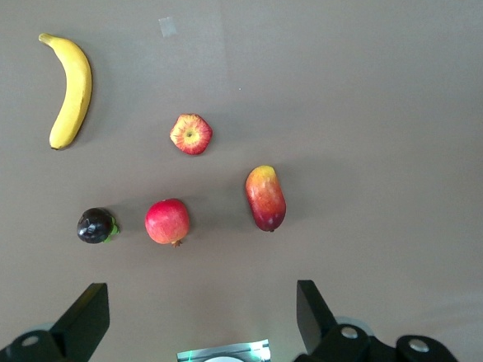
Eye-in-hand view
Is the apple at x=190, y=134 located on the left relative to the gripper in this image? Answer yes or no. Yes
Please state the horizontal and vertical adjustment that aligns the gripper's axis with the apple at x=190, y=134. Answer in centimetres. Left 4.6 cm, then up 8.4 cm
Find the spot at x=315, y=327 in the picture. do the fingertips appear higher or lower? Higher
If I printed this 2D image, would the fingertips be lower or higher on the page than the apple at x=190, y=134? Lower
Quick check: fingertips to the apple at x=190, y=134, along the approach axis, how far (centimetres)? About 36.4 cm
